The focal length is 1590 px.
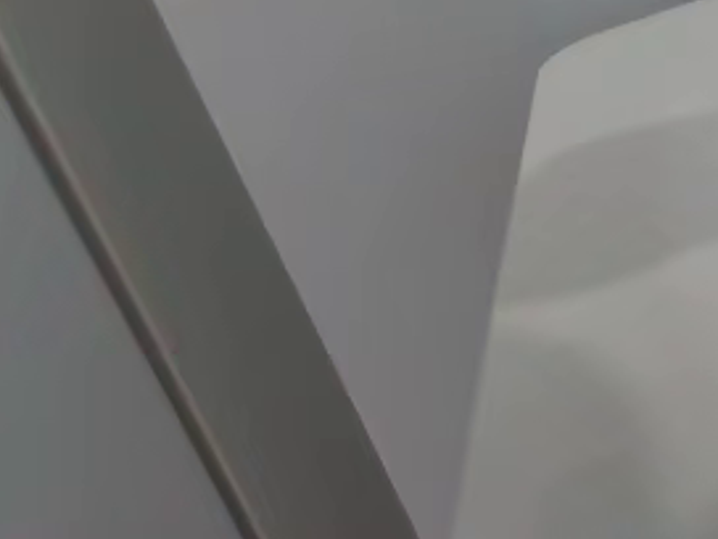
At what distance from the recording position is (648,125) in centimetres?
58.8

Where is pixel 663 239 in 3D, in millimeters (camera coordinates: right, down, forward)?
(96, -10, 501)

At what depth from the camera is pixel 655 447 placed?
401mm

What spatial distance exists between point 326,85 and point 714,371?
0.364 m

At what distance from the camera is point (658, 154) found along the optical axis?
56.0 cm

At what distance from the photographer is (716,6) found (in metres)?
0.675

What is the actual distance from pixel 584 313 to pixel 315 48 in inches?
11.80

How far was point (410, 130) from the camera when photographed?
75.5 cm

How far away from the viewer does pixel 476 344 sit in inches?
31.73

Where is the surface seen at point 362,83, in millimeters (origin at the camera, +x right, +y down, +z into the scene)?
(2, -86, 746)

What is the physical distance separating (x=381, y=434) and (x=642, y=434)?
446mm

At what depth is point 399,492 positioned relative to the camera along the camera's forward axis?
0.863 metres

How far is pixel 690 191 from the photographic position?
524 mm

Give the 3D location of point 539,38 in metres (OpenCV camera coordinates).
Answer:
(0.082, -0.105, 0.722)

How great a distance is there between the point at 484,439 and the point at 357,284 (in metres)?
0.370

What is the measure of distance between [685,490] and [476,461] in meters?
0.067

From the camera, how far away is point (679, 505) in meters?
0.375
